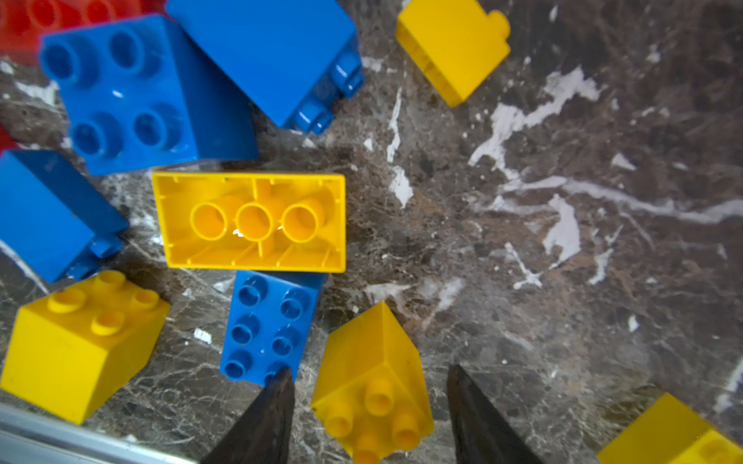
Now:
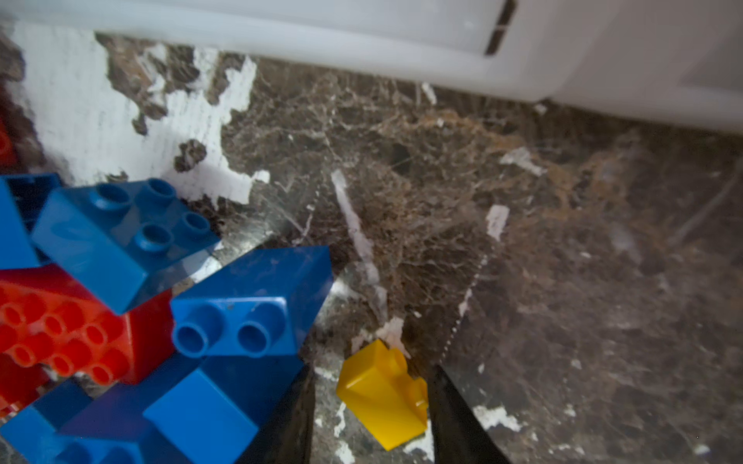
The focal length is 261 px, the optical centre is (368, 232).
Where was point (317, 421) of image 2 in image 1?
[367, 144]
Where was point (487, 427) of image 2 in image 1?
[561, 102]
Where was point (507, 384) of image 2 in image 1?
[583, 31]
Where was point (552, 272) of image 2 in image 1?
out of view
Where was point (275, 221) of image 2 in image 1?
out of view
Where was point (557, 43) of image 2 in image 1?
out of view
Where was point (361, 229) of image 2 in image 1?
out of view
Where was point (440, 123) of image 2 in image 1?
out of view
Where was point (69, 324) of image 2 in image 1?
out of view
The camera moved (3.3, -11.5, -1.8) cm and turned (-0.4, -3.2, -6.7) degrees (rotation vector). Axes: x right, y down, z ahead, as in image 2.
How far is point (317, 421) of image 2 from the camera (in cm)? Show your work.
Match in image 1: (367, 144)
Lens distortion: small, but non-square pixels can throw off triangulation
Estimated depth: about 12.1 cm
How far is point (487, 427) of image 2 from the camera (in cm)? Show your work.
Match in image 1: (561, 102)
Lens distortion: small, but non-square pixels can throw off triangulation
Estimated depth: about 11.2 cm
